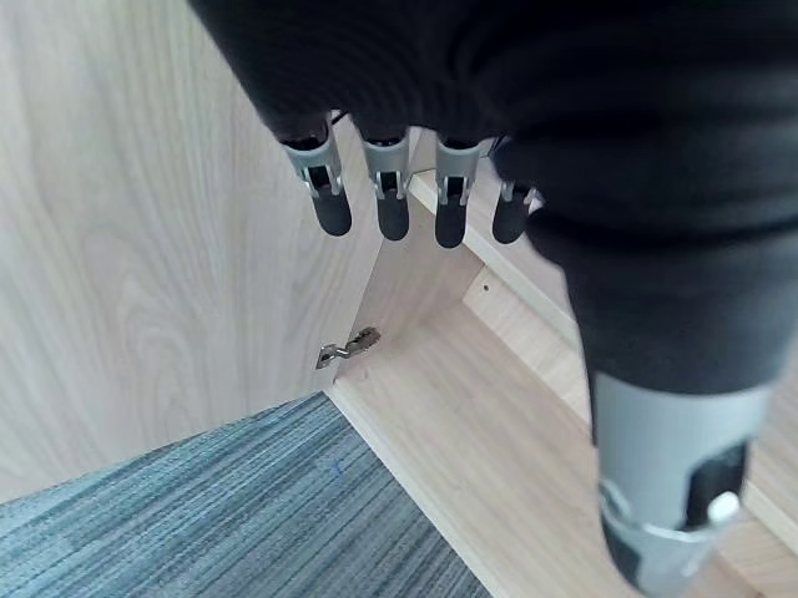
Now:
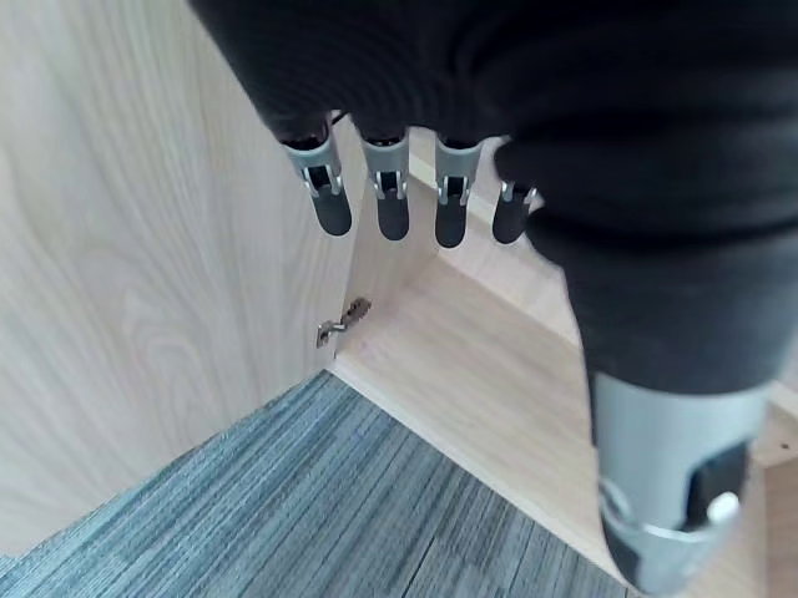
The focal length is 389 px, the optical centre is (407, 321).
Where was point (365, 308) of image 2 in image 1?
[374, 339]
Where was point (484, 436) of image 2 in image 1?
[469, 503]
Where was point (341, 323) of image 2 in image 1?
[345, 349]
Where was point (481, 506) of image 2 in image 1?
[450, 581]
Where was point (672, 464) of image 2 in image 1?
on the gripper
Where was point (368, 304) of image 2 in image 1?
[377, 335]
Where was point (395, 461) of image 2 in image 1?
[370, 507]
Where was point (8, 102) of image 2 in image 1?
[38, 73]
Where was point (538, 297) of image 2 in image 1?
[556, 364]
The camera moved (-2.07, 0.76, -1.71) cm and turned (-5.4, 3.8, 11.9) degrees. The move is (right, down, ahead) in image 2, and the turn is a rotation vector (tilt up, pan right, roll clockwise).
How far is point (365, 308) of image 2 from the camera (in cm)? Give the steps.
Same point in image 1: (374, 339)
Lens distortion: small
Without the rotation = (374, 339) rotated by (5.4, -3.8, -11.9) degrees = (349, 312)
Shift in x = 349 − 365 = -16 px
Pixels from centre = 349 − 407 = -58 px
Depth = (focal length × move right − pixels from centre × move ahead) ÷ shift = (389 × (-2.07) − (-58) × (-1.71)) ÷ (-16) = (-805.23 − 99.18) ÷ (-16) = -904.41 ÷ (-16) = 56.5 cm
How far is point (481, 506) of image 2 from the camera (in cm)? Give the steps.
Same point in image 1: (450, 581)
Lens distortion: small
Without the rotation = (450, 581) rotated by (5.4, -3.8, -11.9) degrees = (468, 518)
Shift in x = 468 − 481 = -13 px
Pixels from centre = 468 − 407 = 61 px
Depth = (focal length × move right − pixels from centre × move ahead) ÷ shift = (389 × (-2.07) − 61 × (-1.71)) ÷ (-13) = (-805.23 − (-104.31)) ÷ (-13) = -700.92 ÷ (-13) = 53.9 cm
